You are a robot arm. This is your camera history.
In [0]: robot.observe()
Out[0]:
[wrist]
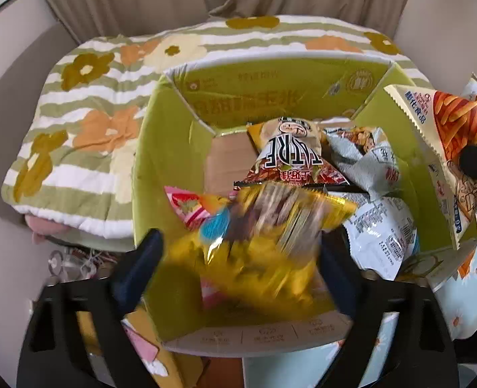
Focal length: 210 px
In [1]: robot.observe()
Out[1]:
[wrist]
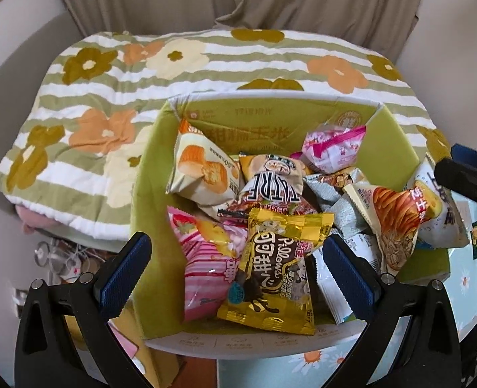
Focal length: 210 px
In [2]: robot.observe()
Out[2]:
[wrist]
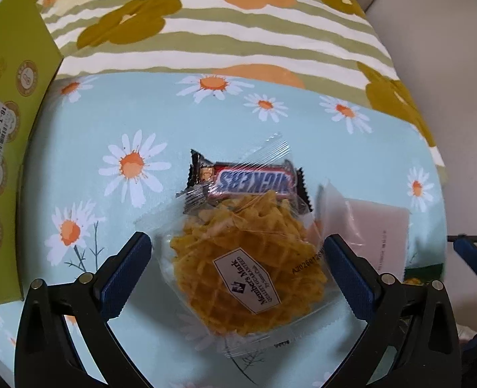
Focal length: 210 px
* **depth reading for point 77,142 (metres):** 0.125
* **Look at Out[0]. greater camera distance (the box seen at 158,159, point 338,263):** box seen at 158,159
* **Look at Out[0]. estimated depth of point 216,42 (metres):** 0.714
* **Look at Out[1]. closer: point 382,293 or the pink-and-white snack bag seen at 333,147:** point 382,293
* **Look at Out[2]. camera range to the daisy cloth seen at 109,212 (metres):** 0.123
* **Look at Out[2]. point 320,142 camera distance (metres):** 0.157
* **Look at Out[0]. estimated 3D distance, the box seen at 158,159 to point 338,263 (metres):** 0.161
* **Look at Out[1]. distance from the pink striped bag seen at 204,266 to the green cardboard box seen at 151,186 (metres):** 0.090
